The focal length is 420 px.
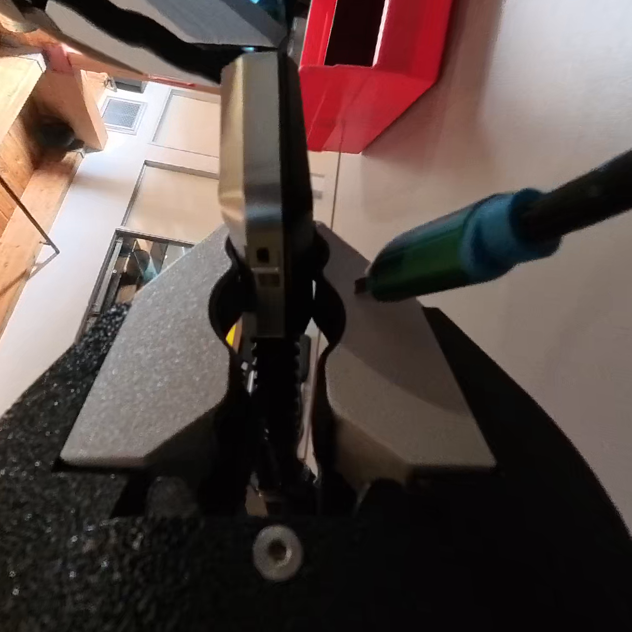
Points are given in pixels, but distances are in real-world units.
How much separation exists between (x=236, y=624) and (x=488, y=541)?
0.033m

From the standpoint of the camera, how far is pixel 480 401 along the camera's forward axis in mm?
79

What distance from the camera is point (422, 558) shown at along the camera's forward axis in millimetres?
55

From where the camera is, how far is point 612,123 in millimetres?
141

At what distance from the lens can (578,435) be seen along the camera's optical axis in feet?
0.468

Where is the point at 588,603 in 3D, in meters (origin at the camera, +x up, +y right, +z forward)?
(-0.033, 0.031, 0.058)

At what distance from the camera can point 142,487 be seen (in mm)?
64

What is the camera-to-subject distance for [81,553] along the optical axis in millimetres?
51

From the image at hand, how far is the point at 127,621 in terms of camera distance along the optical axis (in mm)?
47

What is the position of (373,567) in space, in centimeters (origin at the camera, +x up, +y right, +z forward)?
(-2.8, 0.6, 5.4)

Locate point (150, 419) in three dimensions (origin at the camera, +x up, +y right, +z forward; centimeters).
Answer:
(-1.6, -2.8, 6.9)

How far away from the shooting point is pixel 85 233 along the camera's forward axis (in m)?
4.119

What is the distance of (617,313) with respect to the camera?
0.436 feet
